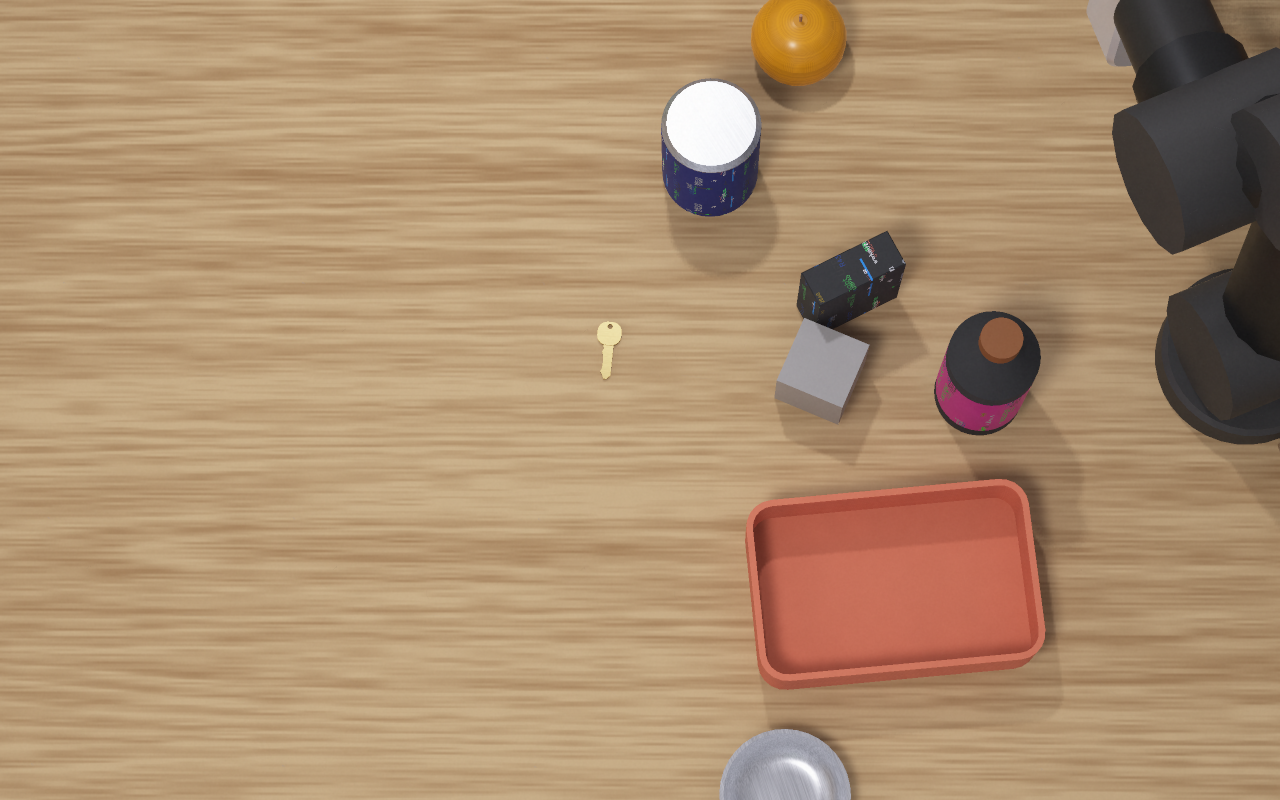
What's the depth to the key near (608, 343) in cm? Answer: 196 cm
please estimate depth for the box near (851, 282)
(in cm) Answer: 188 cm
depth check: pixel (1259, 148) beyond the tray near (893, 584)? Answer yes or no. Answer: no
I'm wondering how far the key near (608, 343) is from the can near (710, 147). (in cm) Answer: 18 cm
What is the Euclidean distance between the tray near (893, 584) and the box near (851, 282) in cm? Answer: 23 cm
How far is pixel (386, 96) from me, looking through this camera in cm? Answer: 201 cm
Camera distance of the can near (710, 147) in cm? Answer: 188 cm
